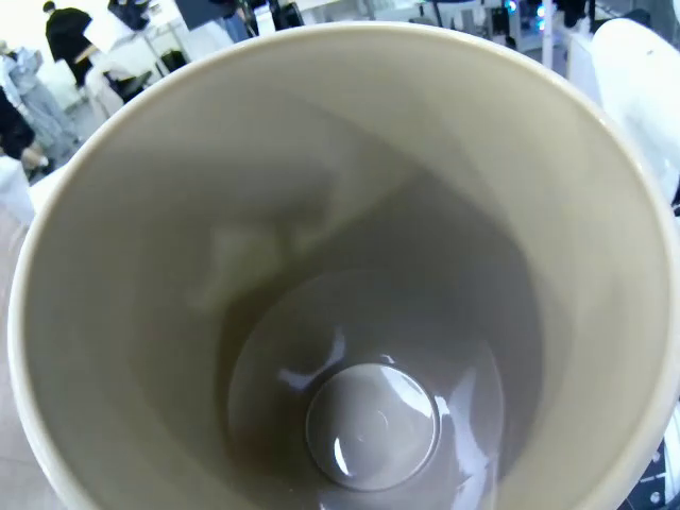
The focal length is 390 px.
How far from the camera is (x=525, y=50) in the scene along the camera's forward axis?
2208mm

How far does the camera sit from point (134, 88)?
2.94 metres

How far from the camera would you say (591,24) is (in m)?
1.47

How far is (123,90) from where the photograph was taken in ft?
9.69

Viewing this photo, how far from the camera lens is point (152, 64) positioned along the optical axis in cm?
307.8

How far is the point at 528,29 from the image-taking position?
2227mm

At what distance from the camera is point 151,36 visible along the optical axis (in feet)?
8.94

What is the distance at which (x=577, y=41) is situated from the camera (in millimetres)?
1416

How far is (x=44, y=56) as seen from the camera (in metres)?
3.23

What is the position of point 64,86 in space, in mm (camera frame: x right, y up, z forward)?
(-3837, 2437, 3995)
